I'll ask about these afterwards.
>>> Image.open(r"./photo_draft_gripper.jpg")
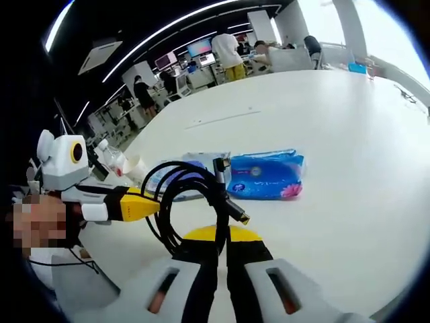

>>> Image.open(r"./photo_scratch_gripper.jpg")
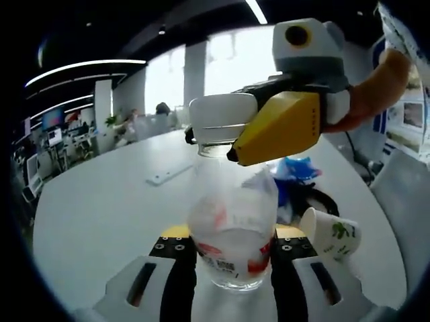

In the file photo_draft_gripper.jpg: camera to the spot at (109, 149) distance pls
30.0 cm
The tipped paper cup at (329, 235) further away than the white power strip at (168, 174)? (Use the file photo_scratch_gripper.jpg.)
nope
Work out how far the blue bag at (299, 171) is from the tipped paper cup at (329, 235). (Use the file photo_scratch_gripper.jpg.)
21.0 cm
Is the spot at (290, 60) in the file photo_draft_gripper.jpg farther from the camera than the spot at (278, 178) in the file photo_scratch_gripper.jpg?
yep
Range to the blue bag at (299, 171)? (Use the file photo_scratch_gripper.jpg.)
30.9 cm
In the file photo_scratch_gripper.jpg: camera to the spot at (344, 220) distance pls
12.9 cm
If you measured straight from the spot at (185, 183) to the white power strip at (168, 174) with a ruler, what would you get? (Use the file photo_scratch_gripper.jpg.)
8.1 cm
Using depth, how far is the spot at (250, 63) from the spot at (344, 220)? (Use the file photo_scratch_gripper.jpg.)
279.8 cm
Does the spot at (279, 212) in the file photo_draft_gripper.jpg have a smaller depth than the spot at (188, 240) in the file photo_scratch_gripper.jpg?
nope
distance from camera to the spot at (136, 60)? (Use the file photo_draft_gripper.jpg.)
376.0 cm
